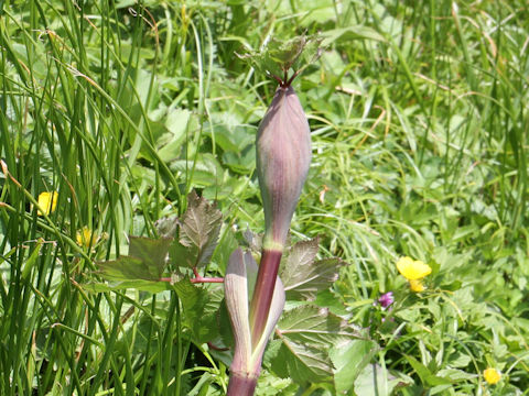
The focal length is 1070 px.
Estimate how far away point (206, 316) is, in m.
0.602
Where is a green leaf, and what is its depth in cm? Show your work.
Position in the image: (128, 285)
Endpoints: (83, 287), (170, 285)
Size in pixels = sqrt((170 - 83)^2 + (287 - 285)^2) = 87 px
Physical size ≈ 4.6 cm
Depth = focal length * physical size / size in pixels = 1070 * 4.6 / 87 = 56.6 cm
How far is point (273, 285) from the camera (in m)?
0.538
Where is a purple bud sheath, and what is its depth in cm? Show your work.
Position in the image: (279, 189)
Endpoints: (257, 341), (292, 88)
Size in pixels = sqrt((292 - 257)^2 + (341 - 88)^2) = 255 px
Physical size ≈ 12.6 cm
Depth = focal length * physical size / size in pixels = 1070 * 12.6 / 255 = 52.9 cm
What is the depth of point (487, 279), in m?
0.937
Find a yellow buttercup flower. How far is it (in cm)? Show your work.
Position in the image: (412, 268)
Endpoints: (397, 264), (431, 272)
Size in pixels = sqrt((431 - 397)^2 + (272 - 264)^2) = 35 px
Physical size ≈ 2.7 cm
Depth = focal length * physical size / size in pixels = 1070 * 2.7 / 35 = 82.5 cm
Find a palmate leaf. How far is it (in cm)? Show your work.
Position in the image: (309, 343)
Endpoints: (290, 376), (327, 310)
Size in pixels = sqrt((327 - 290)^2 + (376 - 310)^2) = 76 px
Physical size ≈ 4.3 cm
Depth = focal length * physical size / size in pixels = 1070 * 4.3 / 76 = 60.5 cm
